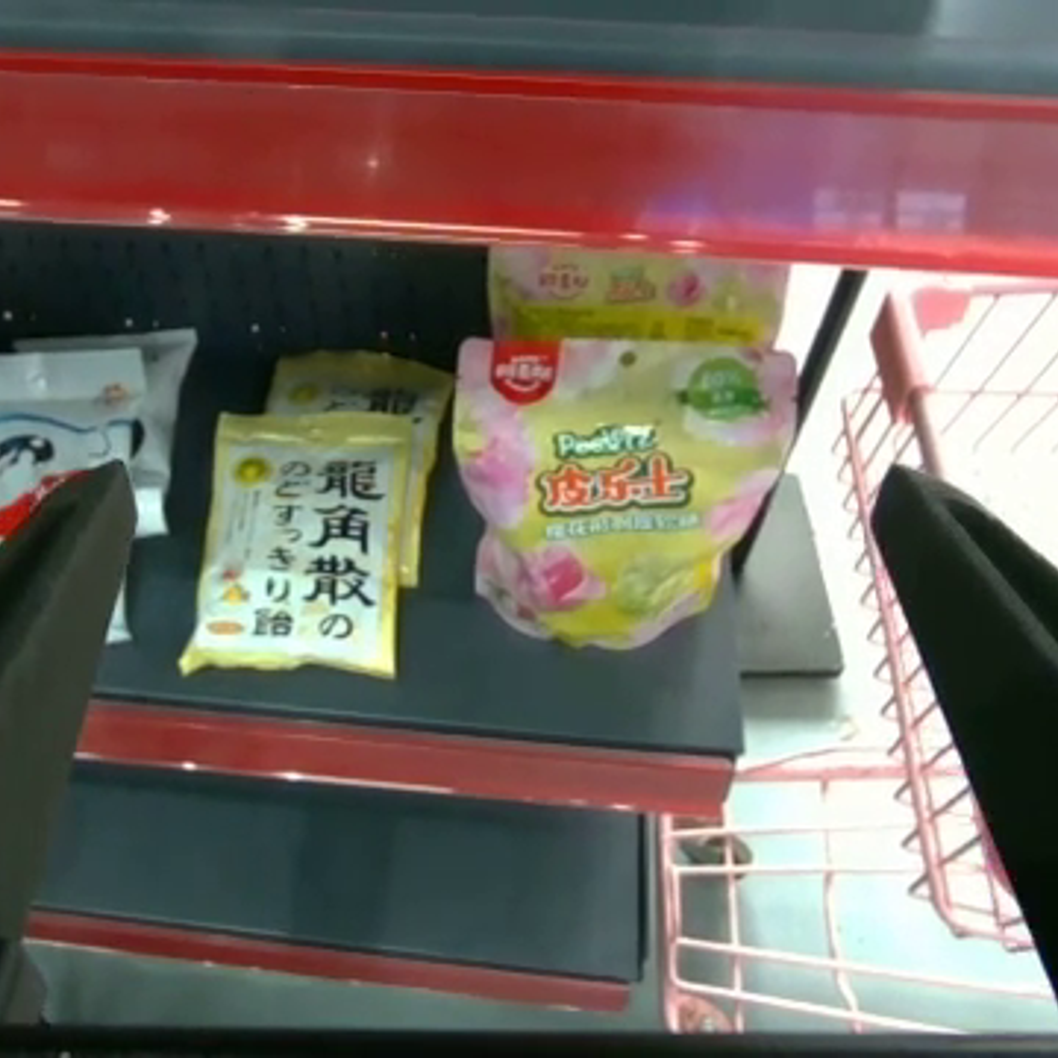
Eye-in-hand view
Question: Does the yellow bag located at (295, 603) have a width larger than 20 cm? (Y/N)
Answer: N

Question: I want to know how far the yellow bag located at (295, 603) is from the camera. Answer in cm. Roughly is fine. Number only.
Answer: 60

